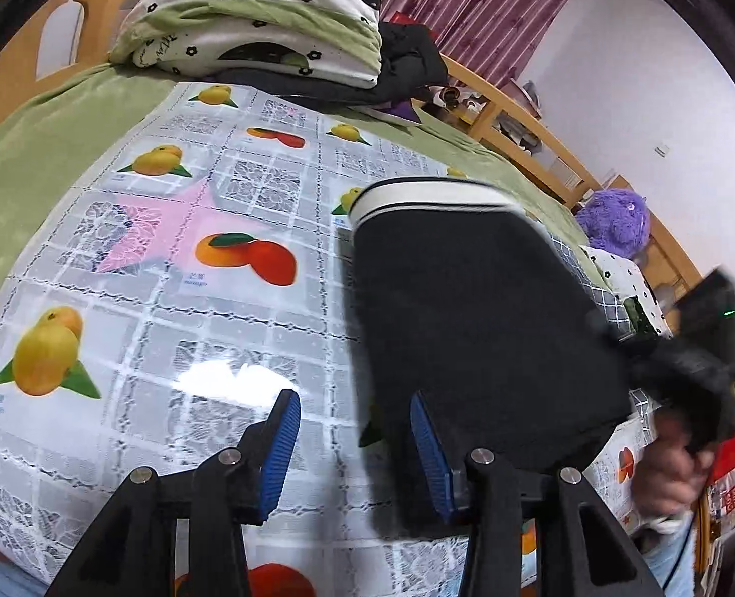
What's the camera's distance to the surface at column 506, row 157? 112 cm
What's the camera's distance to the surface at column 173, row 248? 20 cm
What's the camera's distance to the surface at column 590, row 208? 117 cm
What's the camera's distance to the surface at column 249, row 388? 17 cm
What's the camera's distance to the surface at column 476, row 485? 7 cm
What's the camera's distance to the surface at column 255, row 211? 27 cm
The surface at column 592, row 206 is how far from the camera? 116 cm
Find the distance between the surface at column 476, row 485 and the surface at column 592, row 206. 161 cm
